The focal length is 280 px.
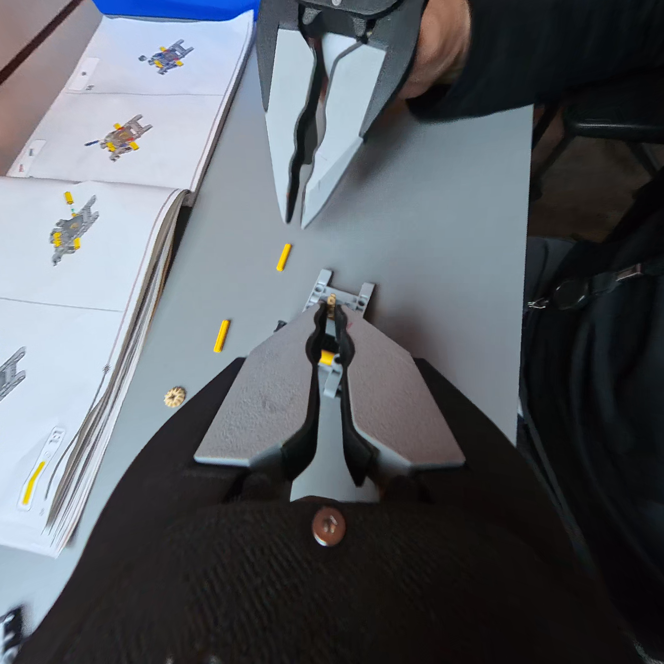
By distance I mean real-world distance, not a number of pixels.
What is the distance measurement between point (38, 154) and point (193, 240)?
0.20 meters

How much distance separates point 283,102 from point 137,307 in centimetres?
16.7

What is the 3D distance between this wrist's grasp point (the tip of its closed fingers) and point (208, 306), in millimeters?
110

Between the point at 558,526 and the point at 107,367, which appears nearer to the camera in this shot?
the point at 558,526

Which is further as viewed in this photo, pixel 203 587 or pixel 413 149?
pixel 413 149

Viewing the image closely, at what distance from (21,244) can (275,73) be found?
246 millimetres

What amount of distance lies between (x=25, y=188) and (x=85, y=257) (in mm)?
101

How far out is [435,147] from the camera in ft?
0.82

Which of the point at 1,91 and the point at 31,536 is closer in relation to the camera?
the point at 31,536

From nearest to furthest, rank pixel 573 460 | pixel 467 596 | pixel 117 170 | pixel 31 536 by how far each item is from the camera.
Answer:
pixel 467 596 → pixel 31 536 → pixel 573 460 → pixel 117 170

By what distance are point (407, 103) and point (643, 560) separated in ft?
1.37

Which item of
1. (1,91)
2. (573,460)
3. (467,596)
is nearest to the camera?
(467,596)

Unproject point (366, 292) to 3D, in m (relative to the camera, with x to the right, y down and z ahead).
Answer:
(0.024, -0.028, 0.198)

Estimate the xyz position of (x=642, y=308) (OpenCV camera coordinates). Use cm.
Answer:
(21.4, -1.6, 19.2)

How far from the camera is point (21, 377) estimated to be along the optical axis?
0.644ft

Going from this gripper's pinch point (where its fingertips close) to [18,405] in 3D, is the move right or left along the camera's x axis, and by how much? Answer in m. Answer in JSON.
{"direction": "left", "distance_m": 0.213}

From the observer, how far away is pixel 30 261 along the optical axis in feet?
0.74

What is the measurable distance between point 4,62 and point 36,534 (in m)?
0.53

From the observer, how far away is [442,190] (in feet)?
0.77

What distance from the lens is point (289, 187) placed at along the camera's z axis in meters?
0.18

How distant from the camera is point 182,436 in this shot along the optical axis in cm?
7.0

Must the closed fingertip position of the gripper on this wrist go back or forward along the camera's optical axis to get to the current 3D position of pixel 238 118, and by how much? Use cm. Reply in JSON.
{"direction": "forward", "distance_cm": 12.8}

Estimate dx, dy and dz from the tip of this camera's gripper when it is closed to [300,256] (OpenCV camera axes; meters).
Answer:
(-0.025, -0.045, 0.068)

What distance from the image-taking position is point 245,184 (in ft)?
0.82

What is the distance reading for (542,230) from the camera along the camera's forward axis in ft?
3.32

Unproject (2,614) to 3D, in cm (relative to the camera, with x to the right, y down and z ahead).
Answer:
(-18.0, 15.5, 15.3)

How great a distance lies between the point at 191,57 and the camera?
0.31 metres
